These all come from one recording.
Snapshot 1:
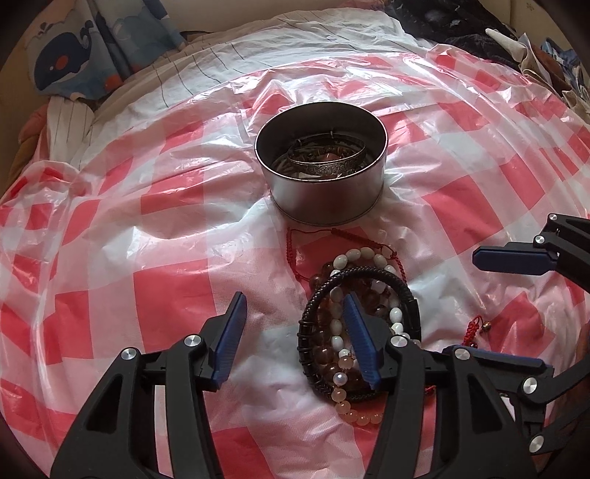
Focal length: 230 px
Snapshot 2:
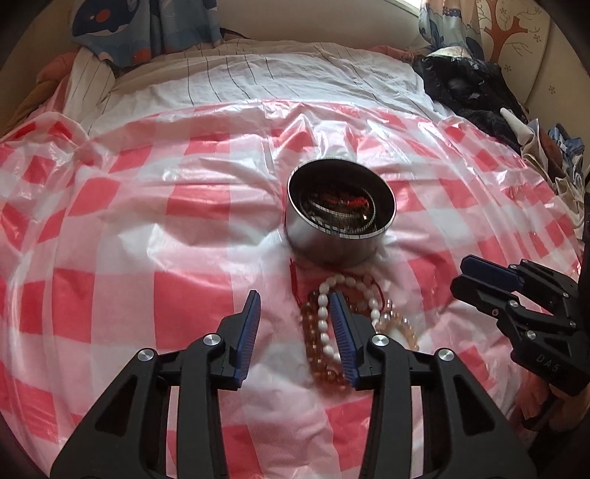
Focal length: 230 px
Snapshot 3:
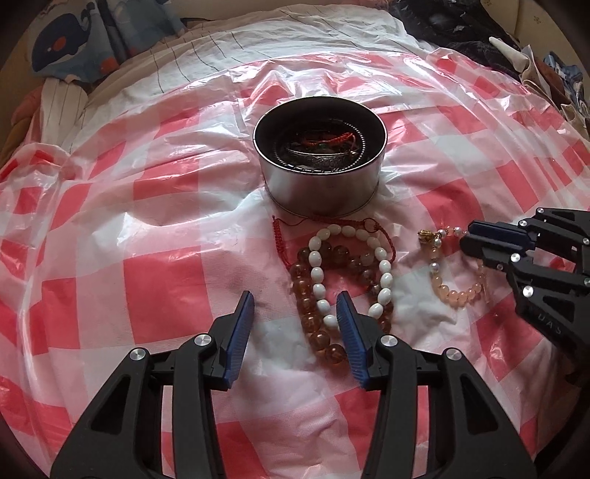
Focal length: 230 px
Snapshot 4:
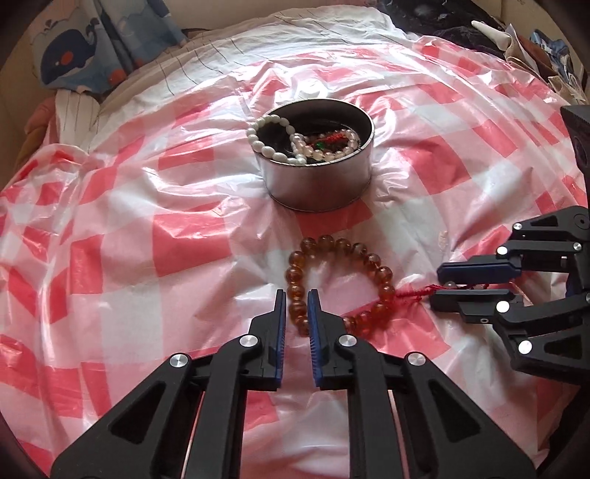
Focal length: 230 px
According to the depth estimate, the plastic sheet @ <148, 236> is 5.8in from the camera.
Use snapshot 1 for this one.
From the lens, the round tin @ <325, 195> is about 5.5in away.
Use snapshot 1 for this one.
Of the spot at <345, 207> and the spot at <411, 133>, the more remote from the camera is the spot at <411, 133>.
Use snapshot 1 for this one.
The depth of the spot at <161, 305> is 4.7in.
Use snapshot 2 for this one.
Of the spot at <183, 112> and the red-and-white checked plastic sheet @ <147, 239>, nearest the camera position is the red-and-white checked plastic sheet @ <147, 239>.
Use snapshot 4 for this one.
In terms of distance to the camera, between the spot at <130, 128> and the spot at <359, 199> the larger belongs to the spot at <130, 128>.
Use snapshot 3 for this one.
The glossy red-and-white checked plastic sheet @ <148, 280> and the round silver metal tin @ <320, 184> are 4.8in apart.
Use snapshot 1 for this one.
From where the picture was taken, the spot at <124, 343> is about 4.3in away.
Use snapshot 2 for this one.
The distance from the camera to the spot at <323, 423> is 4.7in.
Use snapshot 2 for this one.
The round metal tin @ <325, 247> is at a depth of 7.1in.
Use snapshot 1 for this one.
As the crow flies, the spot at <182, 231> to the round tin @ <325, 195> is 4.2in.
